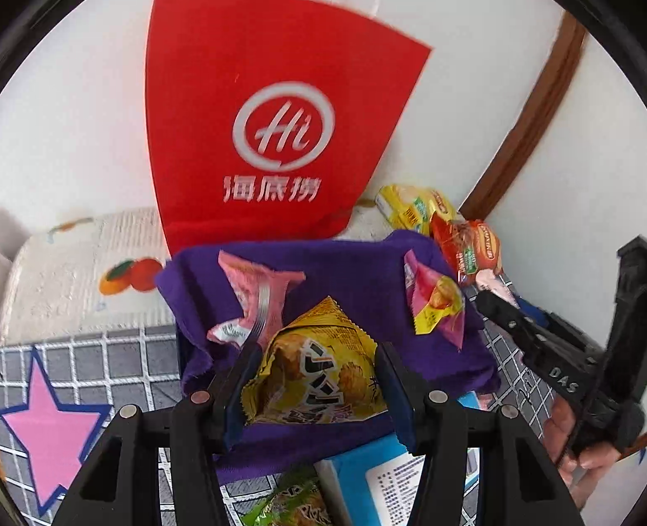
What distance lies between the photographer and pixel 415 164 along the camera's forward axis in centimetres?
45.3

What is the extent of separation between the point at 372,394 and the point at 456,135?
0.517 m

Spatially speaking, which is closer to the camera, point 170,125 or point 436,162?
point 170,125

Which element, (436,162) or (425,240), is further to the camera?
(436,162)

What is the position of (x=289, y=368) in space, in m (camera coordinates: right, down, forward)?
(-0.012, 0.038, 0.086)

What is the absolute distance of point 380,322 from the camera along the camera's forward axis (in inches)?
11.15

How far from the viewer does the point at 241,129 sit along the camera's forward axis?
0.578 feet

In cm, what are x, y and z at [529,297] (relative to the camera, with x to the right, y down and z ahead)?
(54.4, 7.7, 50.8)

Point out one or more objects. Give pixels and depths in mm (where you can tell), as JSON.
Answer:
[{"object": "blue box", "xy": [385, 484], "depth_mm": 125}, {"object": "pink-and-yellow packet", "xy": [435, 300], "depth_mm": 264}, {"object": "pink packet", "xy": [252, 300], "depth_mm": 187}, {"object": "green packet", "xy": [289, 509]}, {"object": "purple cloth", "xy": [356, 279], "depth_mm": 304}, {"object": "yellow snack packet", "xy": [318, 375], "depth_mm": 87}]

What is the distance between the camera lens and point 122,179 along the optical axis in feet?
0.820

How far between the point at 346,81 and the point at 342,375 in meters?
0.205

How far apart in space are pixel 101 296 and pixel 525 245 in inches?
32.69

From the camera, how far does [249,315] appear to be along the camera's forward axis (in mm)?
184

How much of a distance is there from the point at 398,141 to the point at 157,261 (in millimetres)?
406

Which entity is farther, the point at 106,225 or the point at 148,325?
the point at 106,225

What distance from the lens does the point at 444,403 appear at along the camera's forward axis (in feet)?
0.212

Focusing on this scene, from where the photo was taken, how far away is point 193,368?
16.3cm

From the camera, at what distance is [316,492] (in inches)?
5.37
